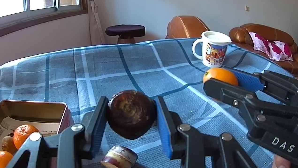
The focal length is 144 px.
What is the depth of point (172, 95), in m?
0.28
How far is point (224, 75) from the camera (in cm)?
12.1
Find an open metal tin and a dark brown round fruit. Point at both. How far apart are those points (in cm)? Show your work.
Open metal tin: pixel (25, 102), depth ≈ 18.3 cm
Dark brown round fruit: pixel (131, 117), depth ≈ 9.9 cm
Difference in the image plane ≈ 17.7 cm
Depth difference = 18.3 - 9.9 = 8.4 cm
Distance = √(difference in the image plane² + depth difference²) = √(17.7² + 8.4²) = 19.6 cm
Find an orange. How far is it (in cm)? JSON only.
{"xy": [220, 75], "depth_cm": 12.2}
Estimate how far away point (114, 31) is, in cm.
202.0
